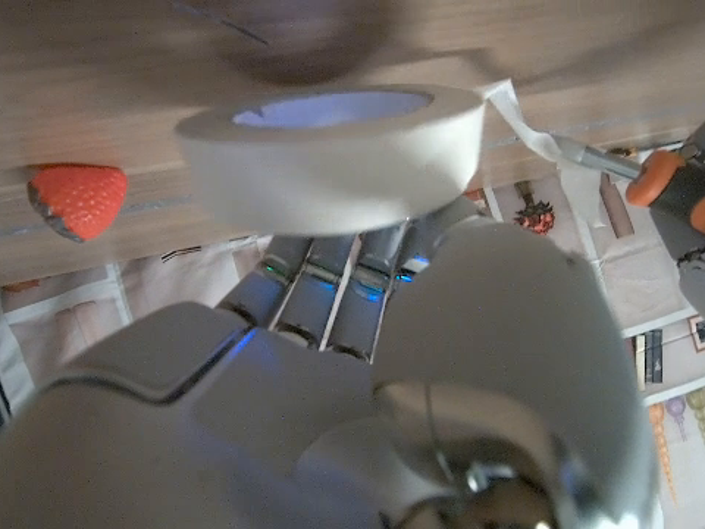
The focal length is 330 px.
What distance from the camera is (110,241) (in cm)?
39.6

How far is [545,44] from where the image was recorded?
0.191 m

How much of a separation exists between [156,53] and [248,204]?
0.323 ft

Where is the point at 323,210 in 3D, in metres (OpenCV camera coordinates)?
(-0.007, -0.012, 0.080)

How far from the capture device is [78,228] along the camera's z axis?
200mm

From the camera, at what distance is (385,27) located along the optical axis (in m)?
0.147

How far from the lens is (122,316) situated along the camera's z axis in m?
0.545

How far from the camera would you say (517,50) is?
0.191m

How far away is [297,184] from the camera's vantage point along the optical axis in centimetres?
7.7

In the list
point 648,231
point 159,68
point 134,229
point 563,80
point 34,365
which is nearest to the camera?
point 159,68

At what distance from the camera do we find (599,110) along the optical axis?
340 millimetres

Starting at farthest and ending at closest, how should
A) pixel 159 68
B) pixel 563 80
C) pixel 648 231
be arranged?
pixel 648 231, pixel 563 80, pixel 159 68

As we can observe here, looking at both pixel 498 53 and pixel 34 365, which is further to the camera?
pixel 34 365

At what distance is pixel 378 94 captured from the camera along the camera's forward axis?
0.459 ft

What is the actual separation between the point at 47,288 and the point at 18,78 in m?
0.549

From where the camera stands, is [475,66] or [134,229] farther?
[134,229]

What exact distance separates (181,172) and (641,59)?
0.351 metres

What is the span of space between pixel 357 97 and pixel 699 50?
0.979ft

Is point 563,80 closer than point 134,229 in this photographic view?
Yes

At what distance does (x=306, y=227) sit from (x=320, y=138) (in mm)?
19

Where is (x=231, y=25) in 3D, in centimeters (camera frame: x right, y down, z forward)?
(-4.6, -8.4, 12.8)

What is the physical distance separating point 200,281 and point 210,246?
0.058 meters

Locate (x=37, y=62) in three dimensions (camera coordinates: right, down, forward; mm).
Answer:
(-116, -68, 126)
